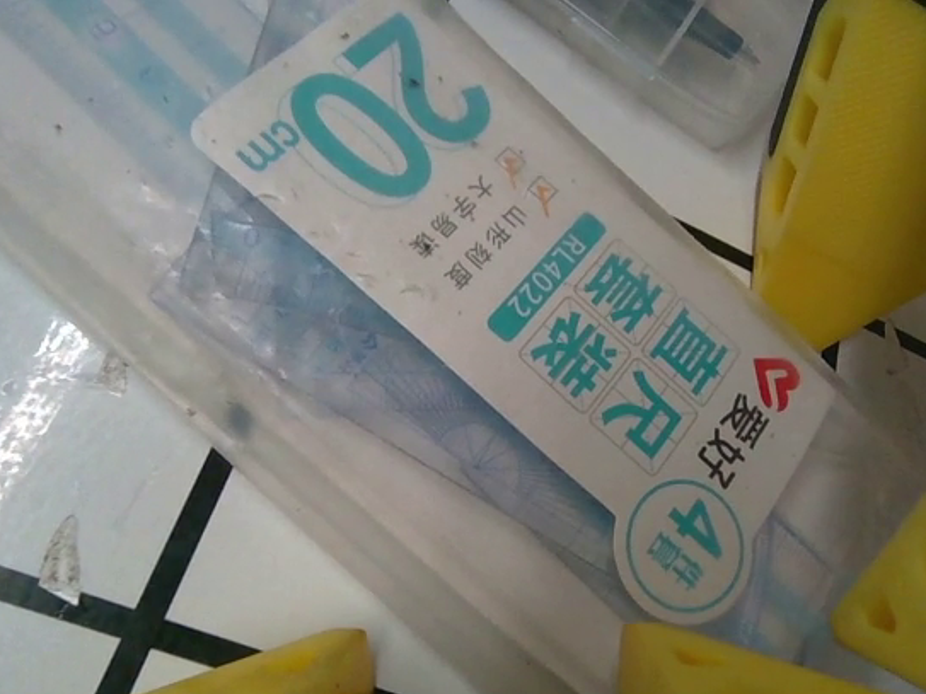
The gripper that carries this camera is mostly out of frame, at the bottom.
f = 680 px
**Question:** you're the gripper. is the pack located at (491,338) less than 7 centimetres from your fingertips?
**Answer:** yes

